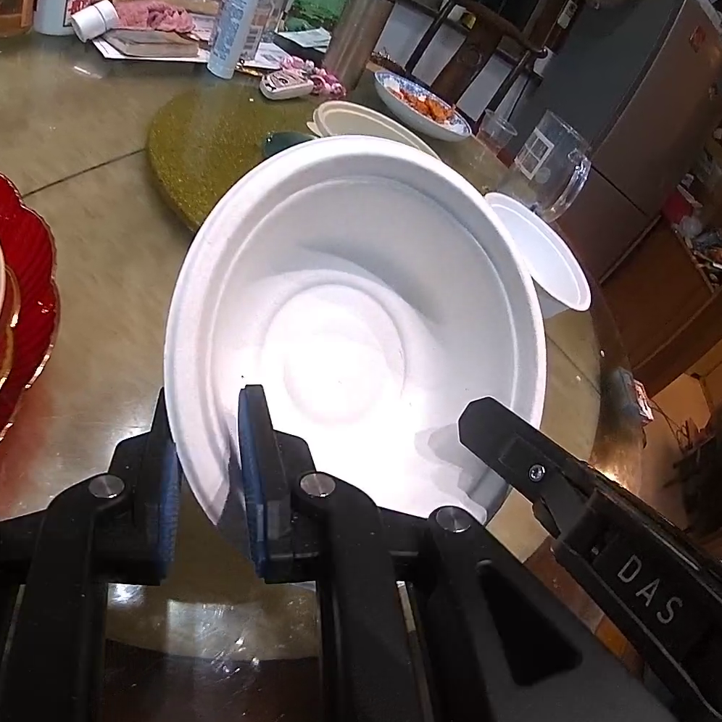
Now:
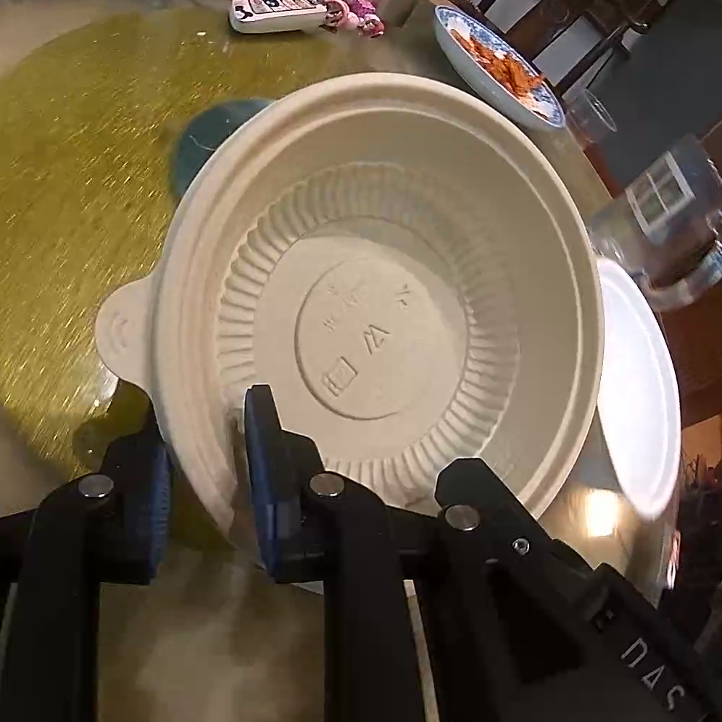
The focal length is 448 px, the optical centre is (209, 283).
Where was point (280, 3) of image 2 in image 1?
[287, 81]
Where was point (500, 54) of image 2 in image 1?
[422, 97]
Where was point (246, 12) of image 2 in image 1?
[272, 87]
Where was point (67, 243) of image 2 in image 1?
hidden
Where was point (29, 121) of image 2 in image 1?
[184, 138]
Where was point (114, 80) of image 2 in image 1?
[218, 122]
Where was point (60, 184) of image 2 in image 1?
[216, 165]
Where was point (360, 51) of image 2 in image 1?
hidden
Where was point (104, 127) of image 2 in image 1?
[224, 143]
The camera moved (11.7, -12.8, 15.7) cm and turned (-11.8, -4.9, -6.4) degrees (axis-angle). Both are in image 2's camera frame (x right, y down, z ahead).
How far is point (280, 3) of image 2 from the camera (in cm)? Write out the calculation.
Same point in image 1: (287, 81)
Lens distortion: too large to triangulate
Depth by eye ≈ 27.0 cm
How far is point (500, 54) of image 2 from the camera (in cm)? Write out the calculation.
Same point in image 1: (422, 97)
Lens distortion: too large to triangulate
Depth by eye ≈ 39.6 cm
